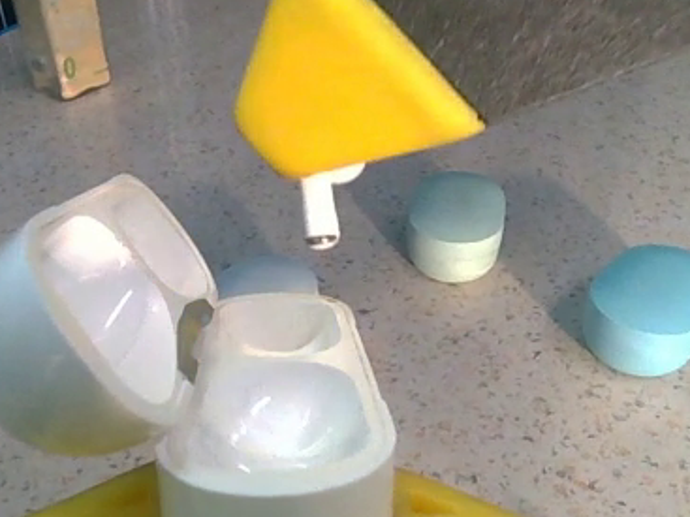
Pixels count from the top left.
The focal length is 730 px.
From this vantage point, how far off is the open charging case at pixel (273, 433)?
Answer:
6.4 cm
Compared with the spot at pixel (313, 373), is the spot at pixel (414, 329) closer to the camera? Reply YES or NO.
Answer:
NO
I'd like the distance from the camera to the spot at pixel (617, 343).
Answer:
26.9 cm
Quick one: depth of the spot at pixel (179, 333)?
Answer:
7.5 cm
